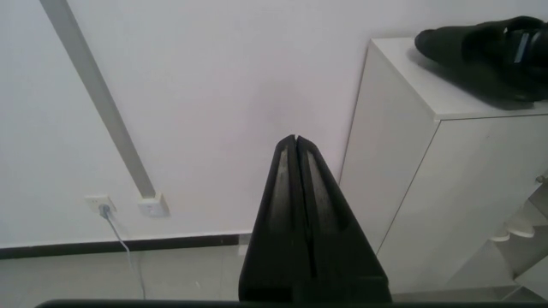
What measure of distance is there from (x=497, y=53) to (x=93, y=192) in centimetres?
85.3

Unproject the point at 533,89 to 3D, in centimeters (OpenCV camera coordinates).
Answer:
(27.7, -7.3, 30.2)

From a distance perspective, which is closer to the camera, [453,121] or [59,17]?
[453,121]

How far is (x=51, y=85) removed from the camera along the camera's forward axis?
51.7 cm

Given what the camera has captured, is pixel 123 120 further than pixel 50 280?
No

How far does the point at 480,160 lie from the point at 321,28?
0.316 m

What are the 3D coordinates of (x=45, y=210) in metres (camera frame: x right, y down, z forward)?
(-0.622, 0.142, 0.768)

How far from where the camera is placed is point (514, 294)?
0.803m

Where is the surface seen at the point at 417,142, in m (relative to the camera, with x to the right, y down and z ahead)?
(0.187, -0.020, 0.370)

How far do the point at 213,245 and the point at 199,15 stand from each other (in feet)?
2.332

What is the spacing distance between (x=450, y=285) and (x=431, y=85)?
0.611 meters

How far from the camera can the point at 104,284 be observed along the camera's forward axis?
0.856 metres

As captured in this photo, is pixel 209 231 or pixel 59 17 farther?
pixel 209 231

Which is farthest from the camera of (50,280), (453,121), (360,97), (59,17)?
(50,280)

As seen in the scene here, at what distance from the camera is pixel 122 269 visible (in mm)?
886

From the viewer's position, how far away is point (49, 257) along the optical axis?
911 mm

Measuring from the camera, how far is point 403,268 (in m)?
0.592

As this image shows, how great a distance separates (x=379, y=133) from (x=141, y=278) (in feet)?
2.668

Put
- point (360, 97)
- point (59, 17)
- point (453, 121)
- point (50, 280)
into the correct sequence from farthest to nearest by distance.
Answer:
1. point (50, 280)
2. point (360, 97)
3. point (59, 17)
4. point (453, 121)

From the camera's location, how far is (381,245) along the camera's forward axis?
518mm

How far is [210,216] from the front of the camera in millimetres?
839

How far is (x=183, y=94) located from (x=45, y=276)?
0.787m

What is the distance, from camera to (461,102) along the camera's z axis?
331mm
